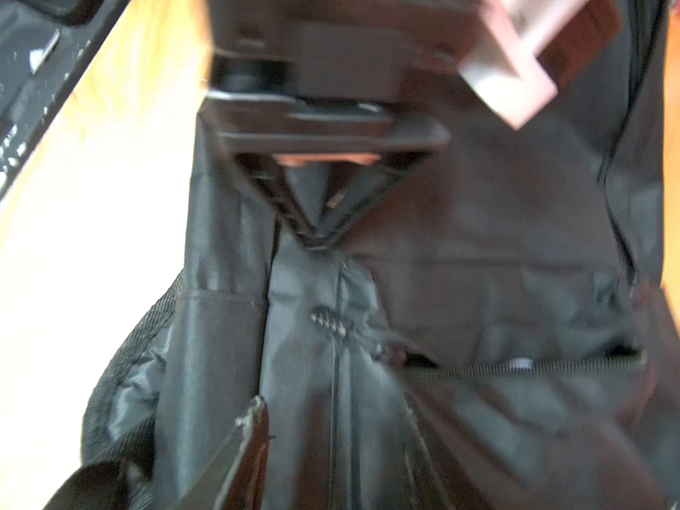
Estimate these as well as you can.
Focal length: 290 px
the bag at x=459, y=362 side-to-side offset from the fingertips: right: 7.6cm
